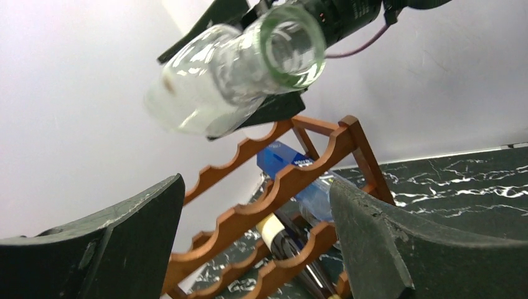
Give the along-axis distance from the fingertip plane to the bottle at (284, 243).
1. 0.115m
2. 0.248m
1. 0.115m
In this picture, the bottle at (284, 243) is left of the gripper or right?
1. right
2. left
1. right
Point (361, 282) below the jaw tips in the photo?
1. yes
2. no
1. yes
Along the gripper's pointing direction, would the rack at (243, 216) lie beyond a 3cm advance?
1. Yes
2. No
1. Yes
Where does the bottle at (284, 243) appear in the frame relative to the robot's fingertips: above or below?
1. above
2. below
2. below
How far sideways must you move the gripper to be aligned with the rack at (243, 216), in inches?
Left: 0.7in.
